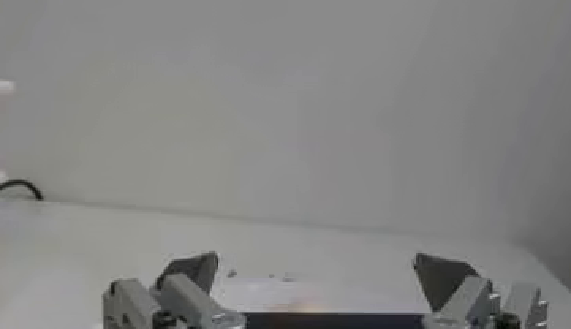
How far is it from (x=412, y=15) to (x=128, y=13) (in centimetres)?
33.5

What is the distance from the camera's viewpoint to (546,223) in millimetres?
620

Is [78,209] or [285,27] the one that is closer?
[285,27]

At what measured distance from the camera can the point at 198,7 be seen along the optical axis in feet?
1.989

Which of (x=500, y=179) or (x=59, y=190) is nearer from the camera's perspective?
(x=500, y=179)

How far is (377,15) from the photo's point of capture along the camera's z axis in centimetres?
58.4

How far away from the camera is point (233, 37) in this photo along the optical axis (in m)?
0.609

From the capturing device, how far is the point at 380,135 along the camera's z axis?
2.024 feet

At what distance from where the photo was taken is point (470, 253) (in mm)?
611

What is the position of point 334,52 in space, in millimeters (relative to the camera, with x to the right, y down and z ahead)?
(57, -130, 599)

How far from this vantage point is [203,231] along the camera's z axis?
61.9 cm

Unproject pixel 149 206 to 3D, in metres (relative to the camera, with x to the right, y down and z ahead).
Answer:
(-0.175, 0.053, 0.673)

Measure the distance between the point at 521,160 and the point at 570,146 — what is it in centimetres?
5.7

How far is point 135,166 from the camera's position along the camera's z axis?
66.1cm

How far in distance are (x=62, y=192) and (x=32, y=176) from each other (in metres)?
0.045

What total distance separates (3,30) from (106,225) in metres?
0.276

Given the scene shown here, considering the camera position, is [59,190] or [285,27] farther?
[59,190]

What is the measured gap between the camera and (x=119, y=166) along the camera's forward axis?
2.177 feet

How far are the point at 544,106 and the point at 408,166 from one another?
0.554ft

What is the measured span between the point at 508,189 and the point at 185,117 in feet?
1.310

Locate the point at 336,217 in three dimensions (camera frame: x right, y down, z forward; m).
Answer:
(0.063, 0.065, 0.650)
